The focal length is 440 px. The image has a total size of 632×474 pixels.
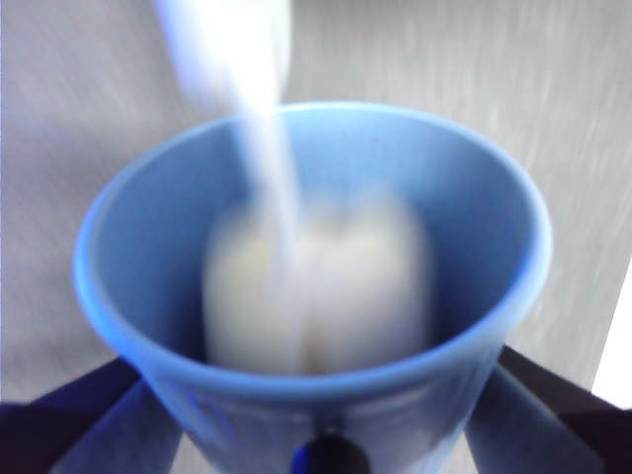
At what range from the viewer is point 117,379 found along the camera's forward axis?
0.075 metres

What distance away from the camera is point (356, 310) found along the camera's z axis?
0.366 feet

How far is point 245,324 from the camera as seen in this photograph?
109 mm

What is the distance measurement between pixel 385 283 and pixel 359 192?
0.082ft

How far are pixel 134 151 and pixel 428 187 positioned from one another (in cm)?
11.2

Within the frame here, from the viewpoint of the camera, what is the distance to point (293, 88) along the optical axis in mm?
200

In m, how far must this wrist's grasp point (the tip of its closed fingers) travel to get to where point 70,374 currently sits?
0.109

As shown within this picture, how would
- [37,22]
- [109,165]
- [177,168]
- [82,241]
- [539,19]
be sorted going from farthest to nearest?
[539,19] → [109,165] → [37,22] → [177,168] → [82,241]

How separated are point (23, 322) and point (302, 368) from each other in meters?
0.115

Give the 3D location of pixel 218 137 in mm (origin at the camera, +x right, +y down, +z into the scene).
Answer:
(-24, -23, 103)

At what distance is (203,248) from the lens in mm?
111

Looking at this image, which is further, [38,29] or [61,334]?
[61,334]

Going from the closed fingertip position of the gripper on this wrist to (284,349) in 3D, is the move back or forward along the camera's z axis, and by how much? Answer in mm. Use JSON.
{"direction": "back", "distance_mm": 31}

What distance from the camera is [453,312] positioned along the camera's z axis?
0.357ft

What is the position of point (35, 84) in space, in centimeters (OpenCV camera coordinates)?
(-9.0, -4.7, 13.9)

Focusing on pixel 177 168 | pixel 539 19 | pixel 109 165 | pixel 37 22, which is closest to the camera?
pixel 177 168

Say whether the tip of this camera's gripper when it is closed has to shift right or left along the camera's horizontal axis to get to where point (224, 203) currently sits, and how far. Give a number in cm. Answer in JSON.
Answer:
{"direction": "left", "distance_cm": 2.5}

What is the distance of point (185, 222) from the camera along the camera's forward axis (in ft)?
0.336

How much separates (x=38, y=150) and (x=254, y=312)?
95 mm

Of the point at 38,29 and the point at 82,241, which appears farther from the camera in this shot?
the point at 38,29

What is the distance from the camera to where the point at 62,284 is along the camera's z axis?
0.530ft

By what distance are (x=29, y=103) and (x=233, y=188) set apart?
80 millimetres

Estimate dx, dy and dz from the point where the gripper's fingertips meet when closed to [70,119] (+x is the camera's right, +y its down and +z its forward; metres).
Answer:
(-0.084, -0.064, 0.014)

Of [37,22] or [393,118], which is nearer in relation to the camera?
[393,118]

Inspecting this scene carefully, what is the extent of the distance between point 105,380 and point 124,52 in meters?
0.121

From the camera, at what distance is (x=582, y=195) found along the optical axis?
45.7 centimetres

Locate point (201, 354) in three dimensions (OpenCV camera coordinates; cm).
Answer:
(-3.1, 3.0, 11.2)
